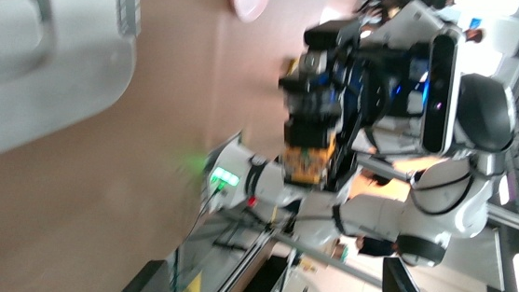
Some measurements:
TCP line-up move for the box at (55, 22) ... Left: 23.0 centimeters, then up: 14.8 centimeters.
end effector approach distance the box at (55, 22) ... 19.8 centimeters.
